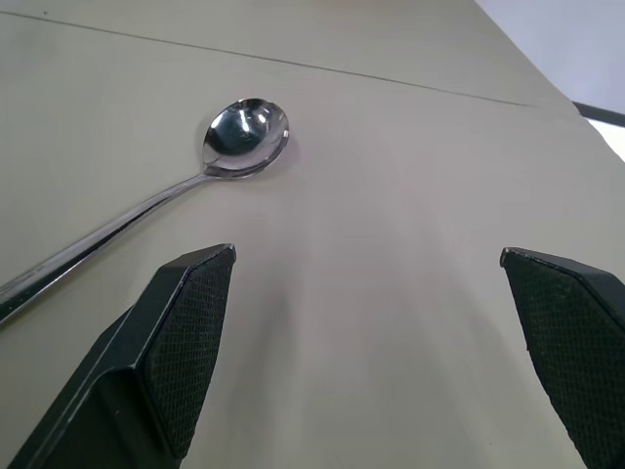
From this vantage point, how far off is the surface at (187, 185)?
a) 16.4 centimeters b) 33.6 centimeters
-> a) 16.4 centimeters
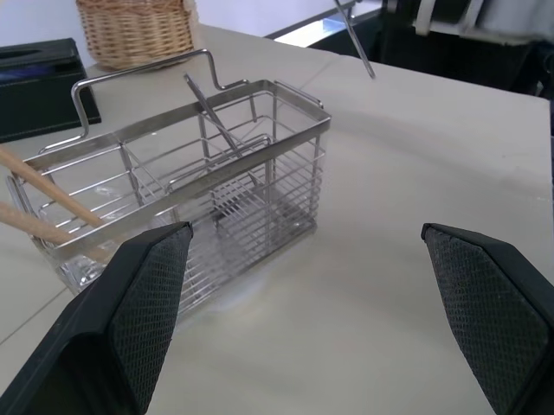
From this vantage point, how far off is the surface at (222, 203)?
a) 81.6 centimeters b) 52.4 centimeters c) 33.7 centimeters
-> c) 33.7 centimeters
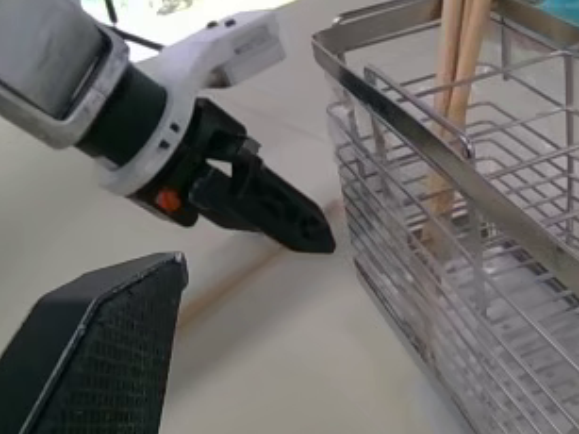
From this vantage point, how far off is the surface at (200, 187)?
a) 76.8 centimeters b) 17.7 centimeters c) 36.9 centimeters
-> c) 36.9 centimeters
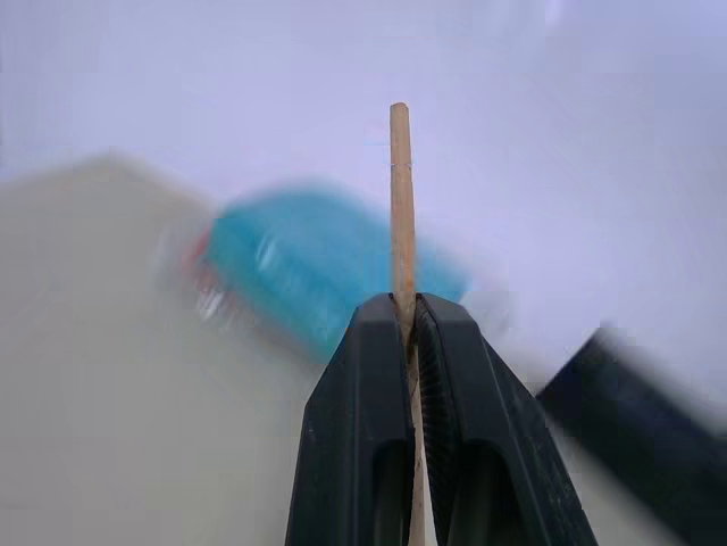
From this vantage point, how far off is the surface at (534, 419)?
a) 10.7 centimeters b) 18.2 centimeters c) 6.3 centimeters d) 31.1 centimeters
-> c) 6.3 centimeters
